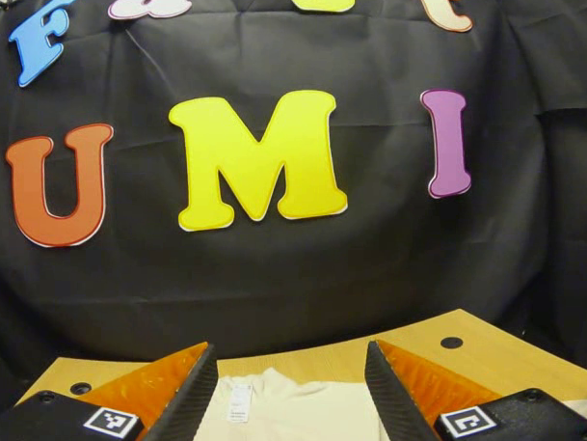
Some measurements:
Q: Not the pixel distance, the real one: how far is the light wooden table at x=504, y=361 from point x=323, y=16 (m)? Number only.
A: 0.948
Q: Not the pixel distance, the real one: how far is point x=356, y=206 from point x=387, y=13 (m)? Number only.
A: 0.584
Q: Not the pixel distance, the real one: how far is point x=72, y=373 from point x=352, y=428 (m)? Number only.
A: 0.607
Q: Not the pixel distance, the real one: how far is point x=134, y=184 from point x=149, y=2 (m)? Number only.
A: 0.543
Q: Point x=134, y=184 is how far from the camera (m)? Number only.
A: 0.564
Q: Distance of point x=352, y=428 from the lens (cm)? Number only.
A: 32.5
